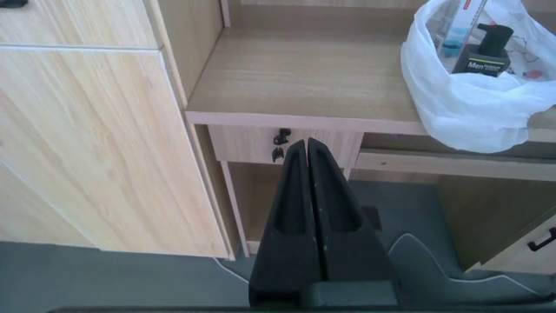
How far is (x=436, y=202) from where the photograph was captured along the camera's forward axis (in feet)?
3.804

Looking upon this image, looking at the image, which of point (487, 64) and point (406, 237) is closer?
point (487, 64)

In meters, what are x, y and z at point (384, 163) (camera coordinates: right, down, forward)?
(0.210, -0.008, 0.585)

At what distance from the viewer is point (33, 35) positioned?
0.412 metres

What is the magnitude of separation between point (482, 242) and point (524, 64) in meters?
0.592

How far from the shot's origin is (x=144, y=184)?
658mm

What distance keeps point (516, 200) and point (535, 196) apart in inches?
2.27

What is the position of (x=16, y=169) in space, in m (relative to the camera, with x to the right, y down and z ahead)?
(-0.586, 0.002, 0.644)

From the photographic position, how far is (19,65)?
448mm

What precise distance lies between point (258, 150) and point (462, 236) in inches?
32.90

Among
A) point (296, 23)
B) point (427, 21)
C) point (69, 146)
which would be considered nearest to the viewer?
point (427, 21)

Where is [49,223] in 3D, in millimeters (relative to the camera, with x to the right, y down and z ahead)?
(-658, 159, 825)

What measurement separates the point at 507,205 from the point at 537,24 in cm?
49.2

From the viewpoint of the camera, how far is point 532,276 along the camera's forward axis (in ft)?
3.324

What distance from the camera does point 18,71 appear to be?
45.6cm

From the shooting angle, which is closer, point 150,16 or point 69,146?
point 150,16

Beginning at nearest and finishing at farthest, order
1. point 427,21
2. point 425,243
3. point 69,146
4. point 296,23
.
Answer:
1. point 427,21
2. point 69,146
3. point 296,23
4. point 425,243

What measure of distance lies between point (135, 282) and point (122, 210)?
12.90 inches

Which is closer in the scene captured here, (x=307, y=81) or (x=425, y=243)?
(x=307, y=81)

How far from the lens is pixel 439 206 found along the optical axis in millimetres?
1146

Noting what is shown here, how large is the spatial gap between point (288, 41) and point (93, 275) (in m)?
0.941

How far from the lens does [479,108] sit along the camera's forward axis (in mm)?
403

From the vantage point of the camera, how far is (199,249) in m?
0.890
